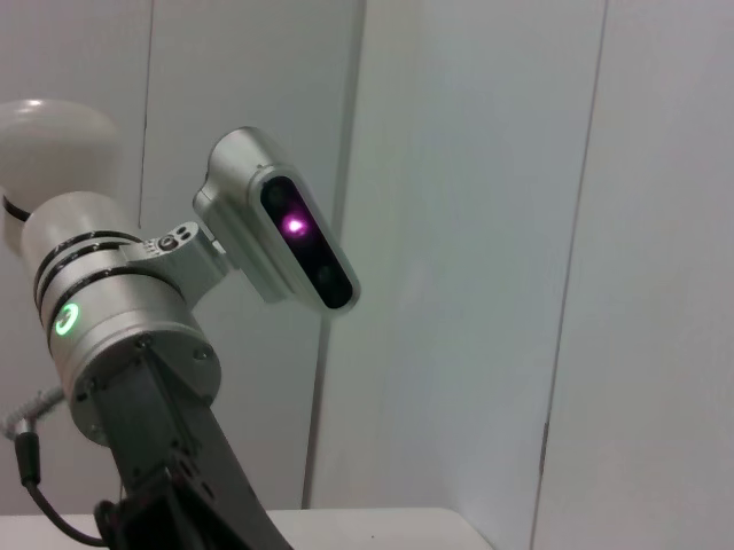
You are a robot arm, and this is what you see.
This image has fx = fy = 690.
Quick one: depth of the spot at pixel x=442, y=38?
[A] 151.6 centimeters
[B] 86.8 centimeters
[B]
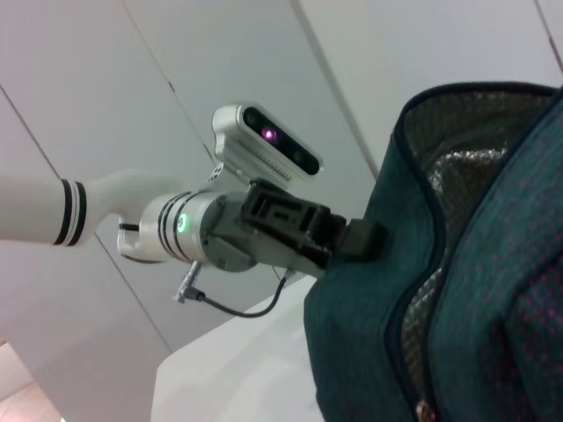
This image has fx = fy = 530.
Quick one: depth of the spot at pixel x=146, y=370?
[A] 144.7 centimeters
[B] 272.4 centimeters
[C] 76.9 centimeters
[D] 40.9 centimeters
[A]
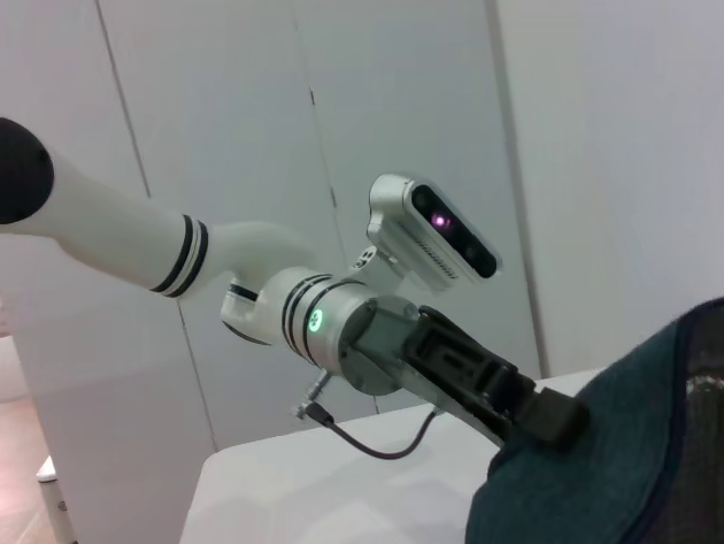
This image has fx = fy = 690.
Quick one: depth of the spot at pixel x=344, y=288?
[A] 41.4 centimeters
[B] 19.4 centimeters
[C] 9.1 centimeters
[A]
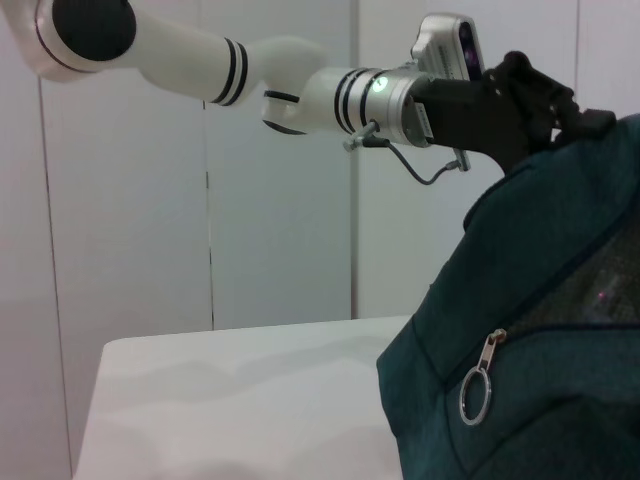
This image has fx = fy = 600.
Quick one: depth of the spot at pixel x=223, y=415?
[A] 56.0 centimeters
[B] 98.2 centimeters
[A]
